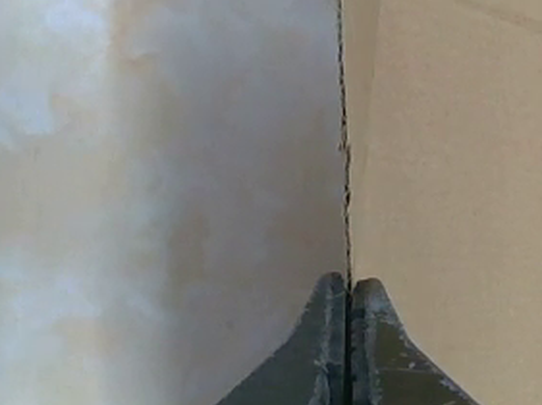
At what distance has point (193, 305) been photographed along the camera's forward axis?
0.28 metres

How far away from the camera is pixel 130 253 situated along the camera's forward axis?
0.27 metres

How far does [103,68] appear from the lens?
27.1 centimetres

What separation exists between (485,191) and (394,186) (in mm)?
32

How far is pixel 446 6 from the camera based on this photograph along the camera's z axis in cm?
18.3

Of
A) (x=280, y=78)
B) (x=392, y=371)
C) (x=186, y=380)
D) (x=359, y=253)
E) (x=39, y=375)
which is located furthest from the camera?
(x=280, y=78)

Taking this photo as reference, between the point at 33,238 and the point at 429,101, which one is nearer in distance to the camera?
the point at 429,101

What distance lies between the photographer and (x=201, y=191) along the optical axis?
0.28 metres

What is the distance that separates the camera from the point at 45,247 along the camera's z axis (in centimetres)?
25.9

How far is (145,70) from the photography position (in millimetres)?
277

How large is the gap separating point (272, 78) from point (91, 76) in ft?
0.23

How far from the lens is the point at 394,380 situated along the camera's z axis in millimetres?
93

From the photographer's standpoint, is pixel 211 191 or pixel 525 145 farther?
pixel 211 191

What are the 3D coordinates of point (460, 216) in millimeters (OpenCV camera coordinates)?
(50, 4, 196)

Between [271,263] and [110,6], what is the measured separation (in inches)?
4.34

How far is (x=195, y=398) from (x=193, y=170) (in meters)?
0.08

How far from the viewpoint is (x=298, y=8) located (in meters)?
0.30

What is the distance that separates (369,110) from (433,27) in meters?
0.03

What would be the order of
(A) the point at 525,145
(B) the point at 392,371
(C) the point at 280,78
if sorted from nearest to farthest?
(B) the point at 392,371 < (A) the point at 525,145 < (C) the point at 280,78

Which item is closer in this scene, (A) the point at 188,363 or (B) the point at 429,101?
(B) the point at 429,101

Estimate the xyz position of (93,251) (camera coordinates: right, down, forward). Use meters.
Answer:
(-0.060, 0.017, 0.266)

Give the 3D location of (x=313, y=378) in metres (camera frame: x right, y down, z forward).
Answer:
(0.005, 0.022, 0.095)

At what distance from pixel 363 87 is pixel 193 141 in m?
0.12
